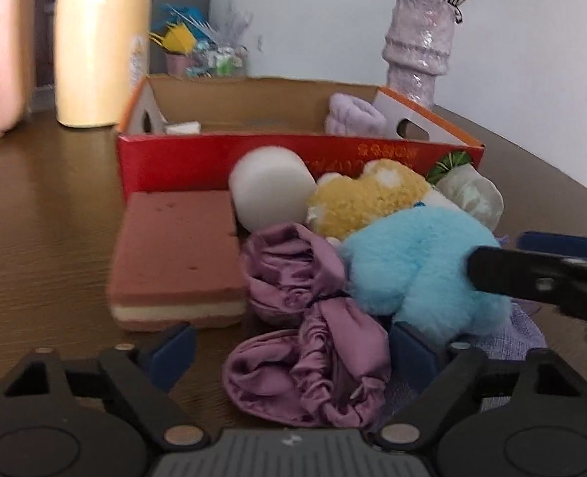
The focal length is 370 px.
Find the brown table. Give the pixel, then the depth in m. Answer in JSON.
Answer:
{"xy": [24, 226], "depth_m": 0.243}

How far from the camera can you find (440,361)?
0.098m

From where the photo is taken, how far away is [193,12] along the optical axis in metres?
2.201

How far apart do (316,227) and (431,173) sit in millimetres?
145

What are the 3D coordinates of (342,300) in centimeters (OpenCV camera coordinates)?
(2.2, 2.8, 16.3)

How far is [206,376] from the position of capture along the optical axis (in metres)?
0.170

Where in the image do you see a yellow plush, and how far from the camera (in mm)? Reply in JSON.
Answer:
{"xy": [366, 202], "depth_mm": 238}

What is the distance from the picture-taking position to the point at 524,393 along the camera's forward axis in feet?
0.218

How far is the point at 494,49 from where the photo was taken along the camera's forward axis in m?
0.664

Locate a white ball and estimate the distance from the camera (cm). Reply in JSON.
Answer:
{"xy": [271, 189], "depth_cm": 24.7}

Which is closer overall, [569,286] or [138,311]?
[569,286]

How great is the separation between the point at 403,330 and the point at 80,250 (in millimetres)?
219

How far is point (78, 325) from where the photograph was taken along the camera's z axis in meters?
0.180

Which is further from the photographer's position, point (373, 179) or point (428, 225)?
point (373, 179)

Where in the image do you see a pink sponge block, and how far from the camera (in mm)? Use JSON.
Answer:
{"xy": [177, 266], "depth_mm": 187}

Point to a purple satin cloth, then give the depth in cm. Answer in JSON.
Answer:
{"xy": [311, 350], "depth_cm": 14.7}

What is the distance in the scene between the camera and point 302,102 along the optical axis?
48.3 centimetres

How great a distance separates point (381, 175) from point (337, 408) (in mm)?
177

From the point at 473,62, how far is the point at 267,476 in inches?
36.28

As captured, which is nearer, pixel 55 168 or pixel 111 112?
pixel 55 168

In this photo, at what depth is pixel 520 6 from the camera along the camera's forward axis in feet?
1.855

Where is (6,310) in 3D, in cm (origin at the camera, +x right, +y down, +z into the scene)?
(-17.7, 4.4, 17.5)

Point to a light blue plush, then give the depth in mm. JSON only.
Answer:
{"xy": [415, 271], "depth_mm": 161}
